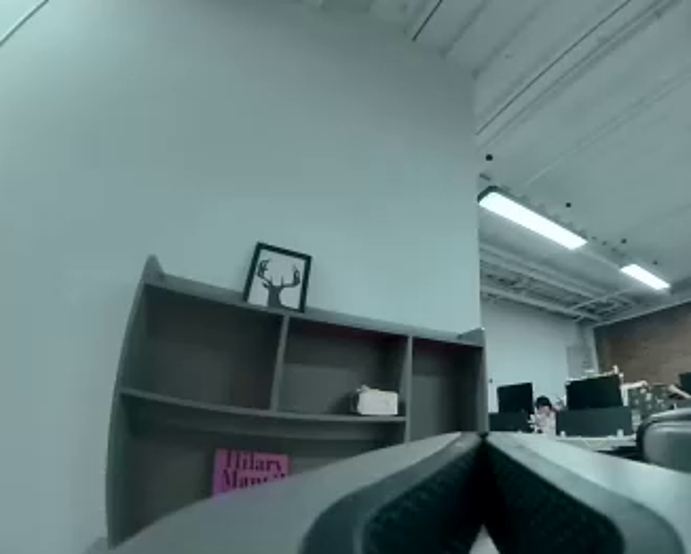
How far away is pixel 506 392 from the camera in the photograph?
10.791 feet

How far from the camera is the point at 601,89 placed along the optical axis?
1382 millimetres

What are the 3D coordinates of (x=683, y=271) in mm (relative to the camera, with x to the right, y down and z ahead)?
(4429, -50, 2641)

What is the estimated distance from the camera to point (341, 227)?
39.82 inches

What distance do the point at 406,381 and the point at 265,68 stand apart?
118.1 cm

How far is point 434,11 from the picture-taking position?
1.382 metres

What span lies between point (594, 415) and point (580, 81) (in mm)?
2566

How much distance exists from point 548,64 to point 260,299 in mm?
1949

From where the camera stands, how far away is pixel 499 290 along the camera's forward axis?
3.785 meters

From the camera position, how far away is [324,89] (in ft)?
3.879

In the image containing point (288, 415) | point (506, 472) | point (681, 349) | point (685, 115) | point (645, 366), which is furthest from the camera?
point (645, 366)

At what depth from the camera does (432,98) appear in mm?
1403

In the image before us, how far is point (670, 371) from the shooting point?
2.760 m

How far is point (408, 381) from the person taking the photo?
2.503 feet

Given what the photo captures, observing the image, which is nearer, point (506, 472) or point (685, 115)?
point (506, 472)

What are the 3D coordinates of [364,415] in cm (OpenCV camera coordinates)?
(2.9, 31.3, 70.9)

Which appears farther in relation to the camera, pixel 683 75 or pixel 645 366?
pixel 645 366

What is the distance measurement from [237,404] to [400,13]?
190.2 centimetres

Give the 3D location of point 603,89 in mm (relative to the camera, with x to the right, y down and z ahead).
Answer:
(1521, -1247, 1371)

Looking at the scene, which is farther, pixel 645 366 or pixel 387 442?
pixel 645 366

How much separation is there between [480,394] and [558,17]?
1922mm

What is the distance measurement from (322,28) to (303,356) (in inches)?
55.40

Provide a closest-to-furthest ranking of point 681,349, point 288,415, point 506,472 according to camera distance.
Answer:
point 506,472, point 288,415, point 681,349
